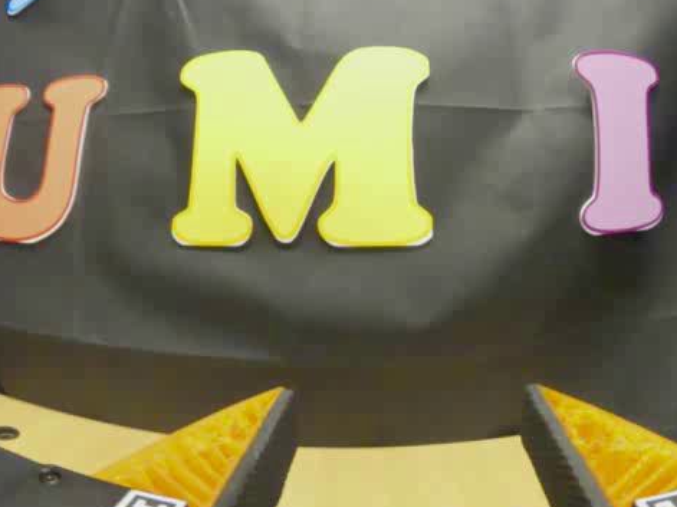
Q1. I want to know how far the surface at x=38, y=318 is from the camera. Reply in plain English.
A1. About 23 inches.

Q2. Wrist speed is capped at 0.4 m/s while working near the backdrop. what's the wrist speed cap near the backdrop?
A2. 0.4 m/s

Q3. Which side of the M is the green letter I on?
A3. The I is to the right of the M, but it's purple, not green.

Q4. How far does the surface at x=476, y=421 lie from the point of view of this shot? Reply in plain English.
A4. Roughly 27 inches.

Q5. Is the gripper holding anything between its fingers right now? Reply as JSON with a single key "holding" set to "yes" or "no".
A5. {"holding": "no"}

Q6. what is distance of the table located at x=407, y=483 to the camera
Reply in plain English.
A6. That's 23 inches.

Q7. Judge whether the surface at x=26, y=207 lies more than 30 inches away from the camera. Write 1 for yes and 0 for no.
A7. 0

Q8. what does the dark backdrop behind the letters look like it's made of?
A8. It looks like a thin, creased sheet of fabric or plastic.

